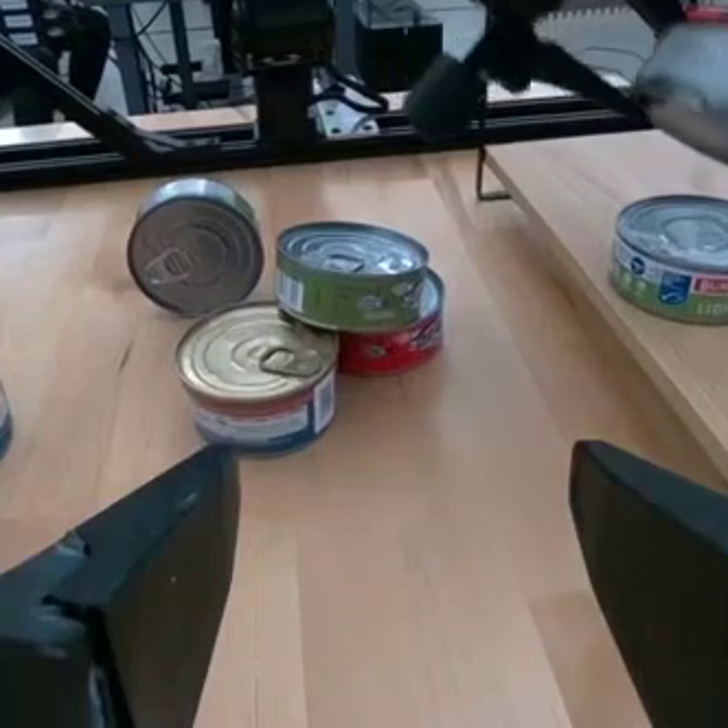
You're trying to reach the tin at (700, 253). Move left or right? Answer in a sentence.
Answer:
In the photo, the tin at (700, 253) is found to the right of the gripper.
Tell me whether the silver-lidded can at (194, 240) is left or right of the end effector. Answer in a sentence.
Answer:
Relative to my fingers, the silver-lidded can at (194, 240) is on my left.
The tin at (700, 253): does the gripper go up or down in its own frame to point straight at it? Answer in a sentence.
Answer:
In the end effector's frame, the vertical direction toward the tin at (700, 253) is down.
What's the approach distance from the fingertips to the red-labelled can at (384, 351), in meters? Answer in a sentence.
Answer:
The forward distance from the fingertips along the approach axis to the red-labelled can at (384, 351) is 0.284 m.
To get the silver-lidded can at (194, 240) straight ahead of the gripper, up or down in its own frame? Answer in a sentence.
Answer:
In the gripper's frame, pointing straight at the silver-lidded can at (194, 240) requires the gripper to move down.
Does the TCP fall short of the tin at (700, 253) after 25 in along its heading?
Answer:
nope
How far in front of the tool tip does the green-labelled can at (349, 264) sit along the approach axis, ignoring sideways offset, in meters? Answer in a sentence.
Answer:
Only counting the approach direction, the green-labelled can at (349, 264) is forward of the fingertip plane by 0.272 m.
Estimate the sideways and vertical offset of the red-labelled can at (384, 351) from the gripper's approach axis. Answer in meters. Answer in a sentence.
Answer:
The sideways and vertical offset from the gripper's axis to the red-labelled can at (384, 351) is 0.019 m to the right and 0.087 m down.
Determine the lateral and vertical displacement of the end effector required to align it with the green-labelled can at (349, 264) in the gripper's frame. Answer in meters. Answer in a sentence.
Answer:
Aligning the claw with the green-labelled can at (349, 264) in gripper coordinates takes 0.001 m to the left and 0.034 m down.
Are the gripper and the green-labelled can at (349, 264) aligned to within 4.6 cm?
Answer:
yep
